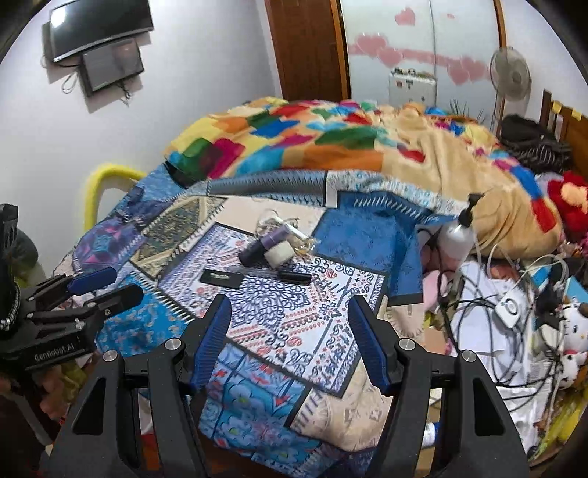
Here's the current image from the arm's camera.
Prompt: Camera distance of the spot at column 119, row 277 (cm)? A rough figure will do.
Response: It's 37 cm away.

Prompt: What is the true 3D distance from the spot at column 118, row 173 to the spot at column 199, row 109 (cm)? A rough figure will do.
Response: Roughly 88 cm in a straight line.

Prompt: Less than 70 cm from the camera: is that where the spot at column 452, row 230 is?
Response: Yes

